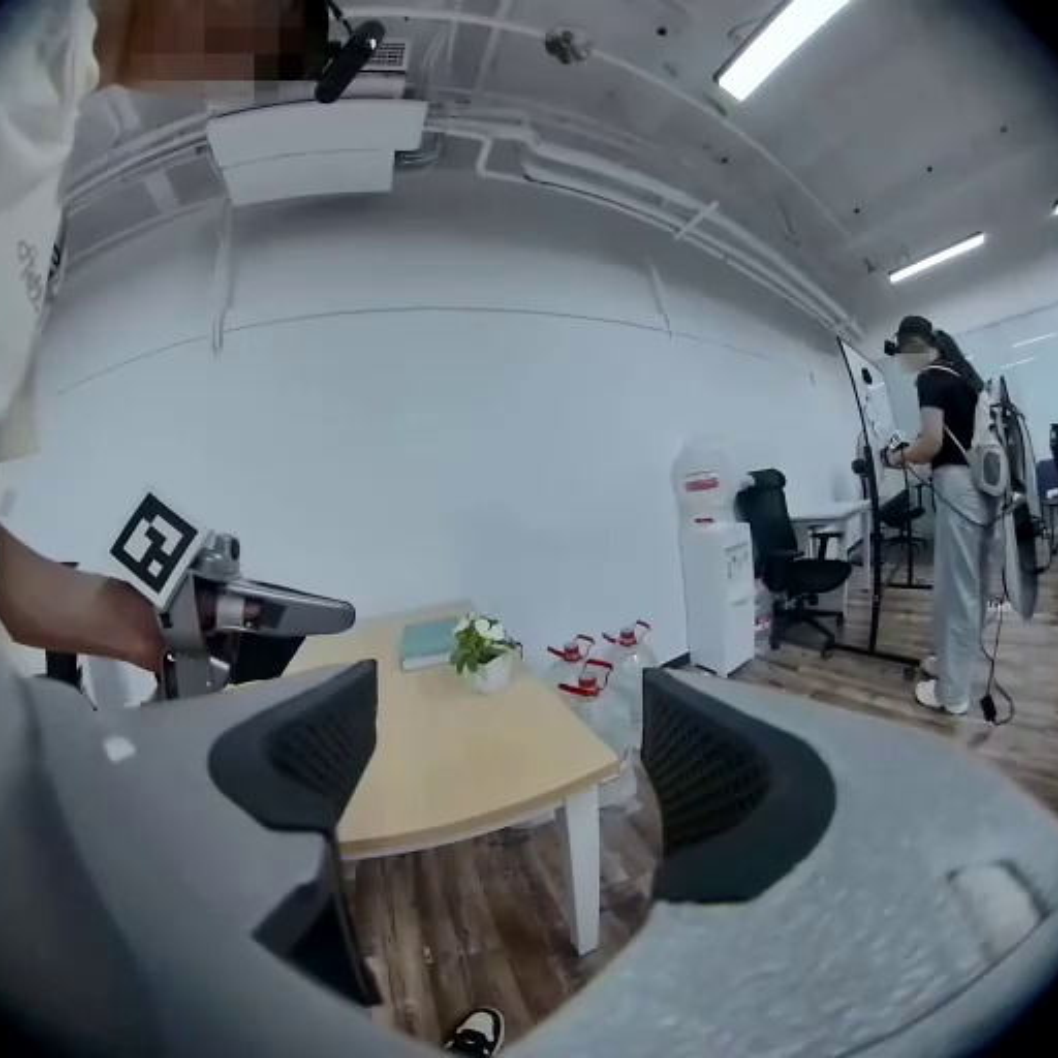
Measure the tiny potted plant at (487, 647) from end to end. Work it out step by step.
True span ≈ 11.1 cm
Endpoints: (460, 675), (506, 630)
Span in the image = sqrt((506 - 460)^2 + (675 - 630)^2) = 64 px
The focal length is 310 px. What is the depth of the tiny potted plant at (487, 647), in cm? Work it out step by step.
Distance = focal length * true span / span in the image = 310 * 11.1 / 64 = 53.8 cm
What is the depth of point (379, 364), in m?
1.201
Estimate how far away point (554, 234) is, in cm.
148.4
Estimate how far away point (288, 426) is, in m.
1.094
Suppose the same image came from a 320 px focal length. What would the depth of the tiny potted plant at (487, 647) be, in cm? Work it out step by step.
Distance = focal length * true span / span in the image = 320 * 11.1 / 64 = 55.5 cm
